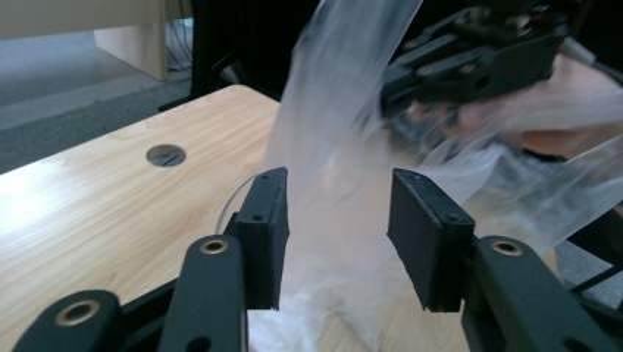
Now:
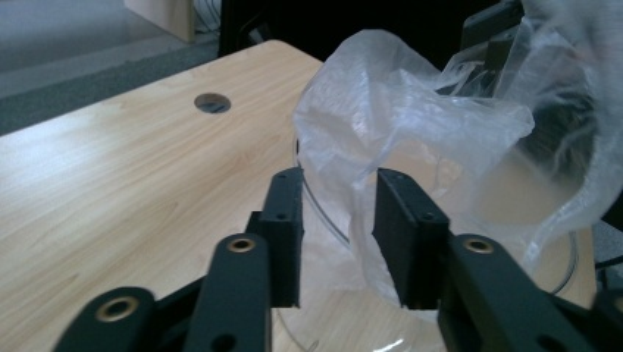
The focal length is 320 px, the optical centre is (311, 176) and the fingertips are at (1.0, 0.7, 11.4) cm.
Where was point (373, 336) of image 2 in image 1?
out of view
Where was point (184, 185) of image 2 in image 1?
[126, 251]
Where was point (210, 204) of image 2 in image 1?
[154, 272]
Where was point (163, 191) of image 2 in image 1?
[101, 260]
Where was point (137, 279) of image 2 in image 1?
out of view
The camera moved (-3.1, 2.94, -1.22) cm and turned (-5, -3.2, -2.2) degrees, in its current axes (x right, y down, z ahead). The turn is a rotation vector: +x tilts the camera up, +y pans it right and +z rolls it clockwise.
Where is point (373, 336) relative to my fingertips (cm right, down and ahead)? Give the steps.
In image 1: out of view, so can't triangulate
Estimated depth ≈ 26.8 cm
Right of the camera ≈ 5.3 cm
Down from the camera ≈ 13.6 cm
Offset = (right, down, depth) − fingertips = (5.3, 13.6, 26.8) − (1.0, 0.7, 11.4) = (4.3, 12.9, 15.4) cm
Between the fingers? no
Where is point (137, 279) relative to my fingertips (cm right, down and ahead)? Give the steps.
In image 1: out of view, so can't triangulate
Estimated depth ≈ 25.7 cm
Right of the camera ≈ -14.1 cm
Down from the camera ≈ 8.4 cm
Offset = (right, down, depth) − fingertips = (-14.1, 8.4, 25.7) − (1.0, 0.7, 11.4) = (-15.1, 7.7, 14.3) cm
Between the fingers? no
